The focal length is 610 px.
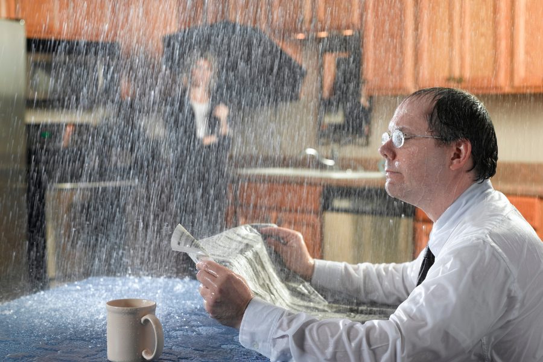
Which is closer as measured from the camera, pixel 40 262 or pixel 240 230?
pixel 240 230

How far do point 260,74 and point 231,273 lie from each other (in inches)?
122

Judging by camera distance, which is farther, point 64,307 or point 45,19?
point 45,19

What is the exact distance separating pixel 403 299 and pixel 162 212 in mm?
2613

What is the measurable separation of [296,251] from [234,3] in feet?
9.54

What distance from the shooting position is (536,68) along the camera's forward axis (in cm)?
314

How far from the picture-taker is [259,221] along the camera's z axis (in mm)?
3654

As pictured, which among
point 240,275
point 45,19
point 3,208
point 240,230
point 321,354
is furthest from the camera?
point 45,19

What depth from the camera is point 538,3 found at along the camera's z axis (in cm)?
312

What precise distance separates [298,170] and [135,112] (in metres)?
1.24

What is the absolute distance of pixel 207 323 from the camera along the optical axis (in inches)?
43.5

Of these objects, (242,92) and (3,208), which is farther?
(242,92)

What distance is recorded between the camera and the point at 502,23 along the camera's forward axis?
3.19 m

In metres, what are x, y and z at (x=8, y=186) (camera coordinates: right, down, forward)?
(-1.38, 0.03, 3.19)

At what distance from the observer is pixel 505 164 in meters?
3.54

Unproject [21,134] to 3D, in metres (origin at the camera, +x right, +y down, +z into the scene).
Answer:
(-1.36, -0.25, 3.29)

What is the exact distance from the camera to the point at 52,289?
1.34 m

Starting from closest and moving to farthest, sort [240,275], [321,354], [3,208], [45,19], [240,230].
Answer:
[321,354]
[240,275]
[240,230]
[3,208]
[45,19]

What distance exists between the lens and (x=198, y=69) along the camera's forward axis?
381 centimetres

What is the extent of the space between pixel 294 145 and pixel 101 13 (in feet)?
5.17

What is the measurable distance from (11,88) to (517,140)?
113 inches

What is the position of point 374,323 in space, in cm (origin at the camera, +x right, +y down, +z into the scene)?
(16, 22, 91)

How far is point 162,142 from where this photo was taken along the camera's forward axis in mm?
3967
